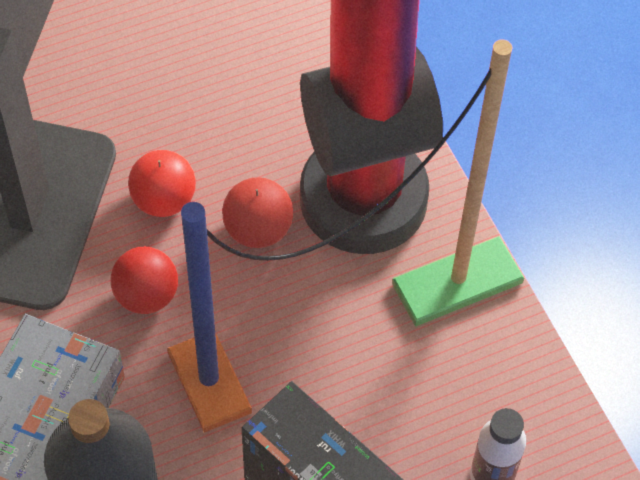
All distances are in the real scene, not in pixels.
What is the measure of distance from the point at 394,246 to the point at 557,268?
3.306 ft

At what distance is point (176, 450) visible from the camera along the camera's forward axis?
1540 millimetres

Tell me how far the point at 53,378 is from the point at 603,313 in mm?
1278

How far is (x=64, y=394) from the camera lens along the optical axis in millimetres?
1500

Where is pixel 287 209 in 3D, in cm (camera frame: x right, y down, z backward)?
(-3.3, -3.1, -162.2)

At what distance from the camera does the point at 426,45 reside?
9.318ft

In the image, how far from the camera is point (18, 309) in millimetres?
1616

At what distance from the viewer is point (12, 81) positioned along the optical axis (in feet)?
4.854

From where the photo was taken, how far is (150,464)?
4.207 feet

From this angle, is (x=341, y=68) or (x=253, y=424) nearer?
(x=253, y=424)

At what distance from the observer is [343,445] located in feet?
4.294

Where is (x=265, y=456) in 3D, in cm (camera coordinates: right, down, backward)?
(-4.5, 18.0, -132.0)

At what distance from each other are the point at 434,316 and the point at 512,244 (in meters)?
1.043

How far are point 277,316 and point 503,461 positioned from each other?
0.973 ft

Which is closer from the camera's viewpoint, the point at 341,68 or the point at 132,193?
the point at 341,68

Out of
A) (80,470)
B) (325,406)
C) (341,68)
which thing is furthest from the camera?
(325,406)

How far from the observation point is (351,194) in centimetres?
161.2
